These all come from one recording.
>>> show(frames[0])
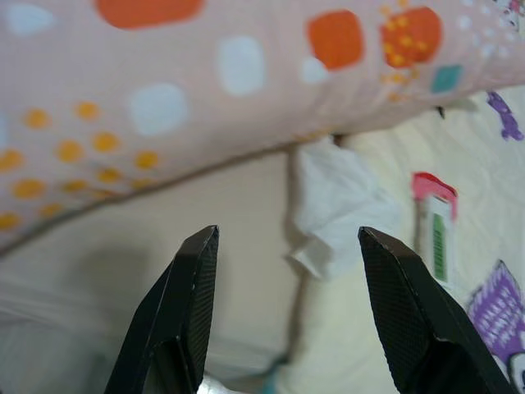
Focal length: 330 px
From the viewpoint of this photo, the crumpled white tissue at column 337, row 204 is 31 cm away.
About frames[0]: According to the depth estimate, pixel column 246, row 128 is 25 cm from the camera.
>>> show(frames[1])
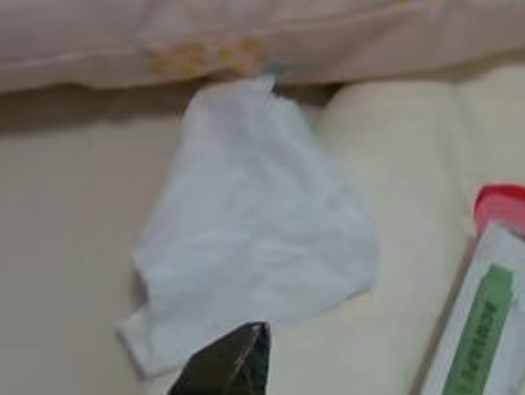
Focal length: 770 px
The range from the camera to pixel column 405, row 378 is 30 cm.
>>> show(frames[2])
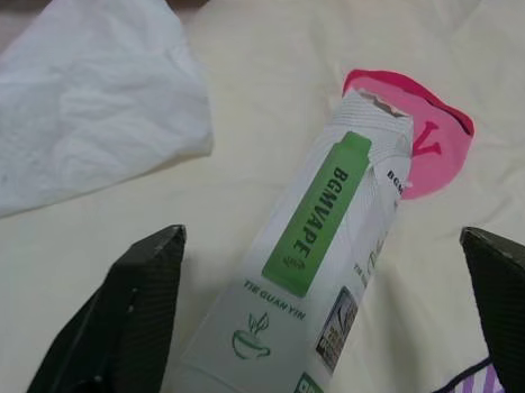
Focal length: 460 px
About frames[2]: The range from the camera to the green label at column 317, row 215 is 16 cm.
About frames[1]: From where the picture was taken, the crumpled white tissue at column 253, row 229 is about 30 cm away.
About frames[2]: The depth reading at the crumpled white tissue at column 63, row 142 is 15 cm.
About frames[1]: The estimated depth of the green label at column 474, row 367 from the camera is 29 cm.
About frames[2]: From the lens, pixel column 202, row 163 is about 17 cm away.
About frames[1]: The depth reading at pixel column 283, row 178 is 32 cm.
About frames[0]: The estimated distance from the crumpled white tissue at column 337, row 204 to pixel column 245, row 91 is 14 cm.
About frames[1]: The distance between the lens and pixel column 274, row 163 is 32 cm.
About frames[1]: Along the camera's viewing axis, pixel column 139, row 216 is 36 cm out.
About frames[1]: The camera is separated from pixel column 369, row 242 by 30 cm.
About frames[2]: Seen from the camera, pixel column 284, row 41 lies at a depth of 21 cm.
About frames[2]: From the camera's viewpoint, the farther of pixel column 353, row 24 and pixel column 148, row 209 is pixel column 353, row 24.
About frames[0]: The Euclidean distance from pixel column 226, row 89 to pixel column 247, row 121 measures 3 cm.
